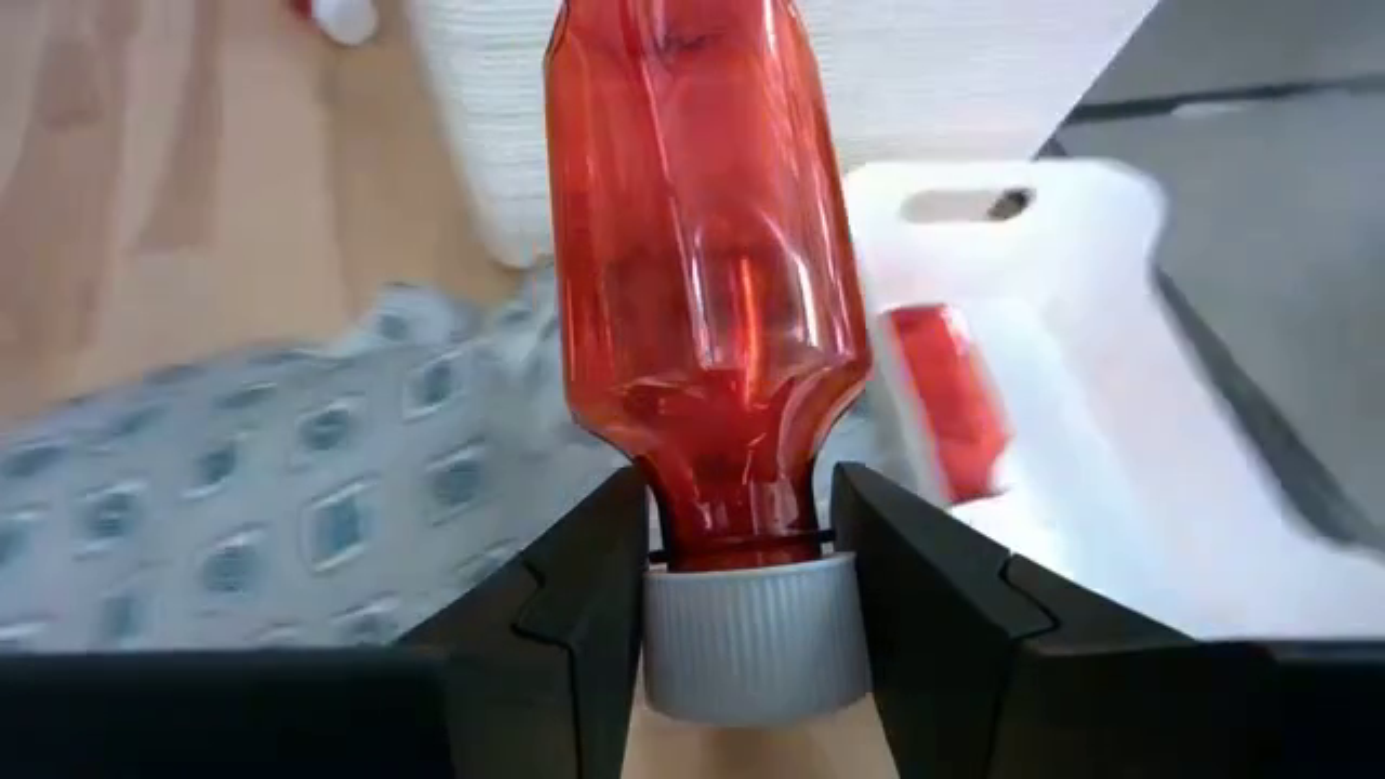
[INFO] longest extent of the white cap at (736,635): 2.7 centimetres.
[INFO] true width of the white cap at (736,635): 1.8 centimetres.
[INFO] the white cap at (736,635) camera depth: 8.2 centimetres.
